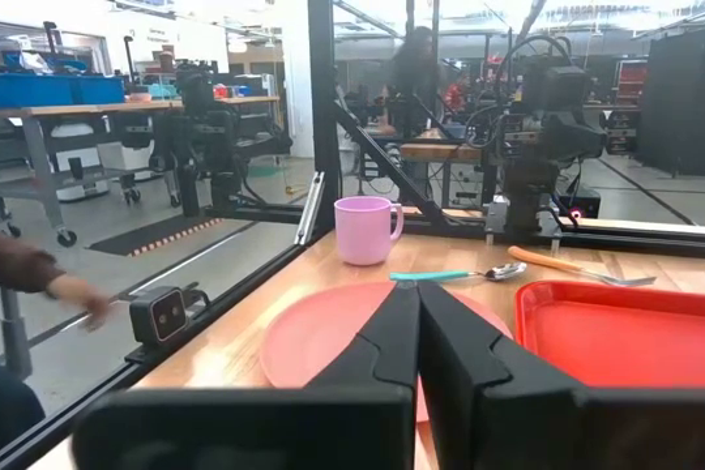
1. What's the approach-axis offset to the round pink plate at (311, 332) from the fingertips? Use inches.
Approx. 11.1 inches.
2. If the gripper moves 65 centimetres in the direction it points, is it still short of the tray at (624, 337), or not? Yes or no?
no
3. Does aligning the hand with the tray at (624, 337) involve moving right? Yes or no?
yes
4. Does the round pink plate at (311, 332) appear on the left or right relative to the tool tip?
Left, as far as I can tell.
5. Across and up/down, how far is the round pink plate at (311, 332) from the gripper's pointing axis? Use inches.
Go 3.2 inches to the left and 7.8 inches down.
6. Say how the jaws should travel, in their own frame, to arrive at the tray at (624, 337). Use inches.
The TCP reaches the tray at (624, 337) after a tool-frame translation of 9.8 inches to the right, 8.0 inches down and 11.0 inches forward.
